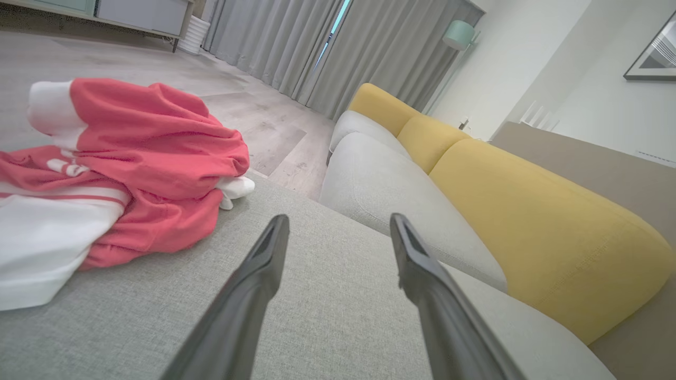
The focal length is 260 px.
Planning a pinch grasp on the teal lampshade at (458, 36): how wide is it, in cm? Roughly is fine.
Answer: 29 cm
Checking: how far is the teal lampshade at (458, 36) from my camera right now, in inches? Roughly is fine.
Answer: 107 in
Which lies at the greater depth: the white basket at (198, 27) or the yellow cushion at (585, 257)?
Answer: The white basket
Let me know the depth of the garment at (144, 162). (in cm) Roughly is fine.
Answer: 20 cm
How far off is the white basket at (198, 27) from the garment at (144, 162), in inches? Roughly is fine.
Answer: 125 in
